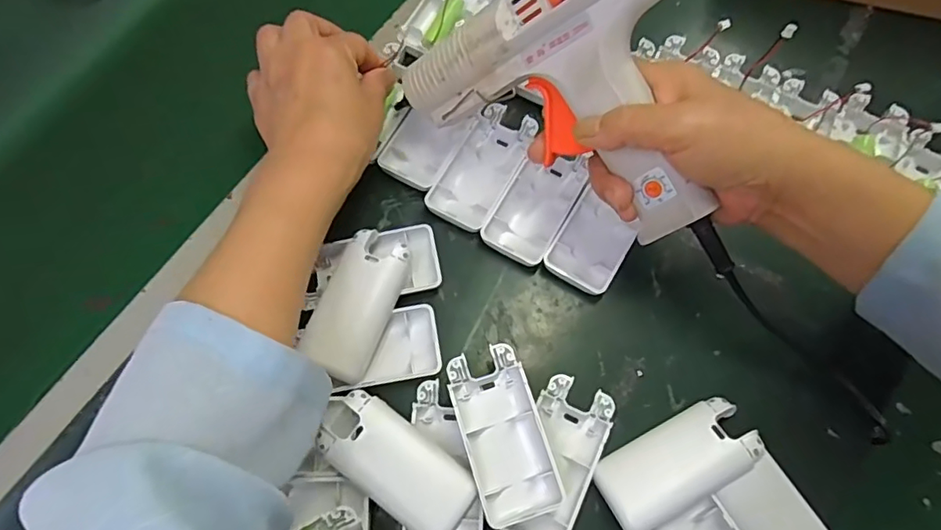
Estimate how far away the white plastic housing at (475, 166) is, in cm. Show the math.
Endpoints: (528, 114), (456, 226)
True size ≈ 9.4 cm
Size in pixels = √((528 - 456)² + (226 - 114)²) = 133 px
Focal length ≈ 550 px
Distance from the camera = focal length × true size / size in pixels = 550 × 9.4 / 133 = 38.9 cm
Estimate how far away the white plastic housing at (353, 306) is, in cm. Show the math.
Endpoints: (398, 244), (334, 378)
True size ≈ 9.5 cm
Size in pixels = √((398 - 334)² + (378 - 244)²) = 148 px
Distance from the camera = focal length × true size / size in pixels = 550 × 9.5 / 148 = 35.3 cm
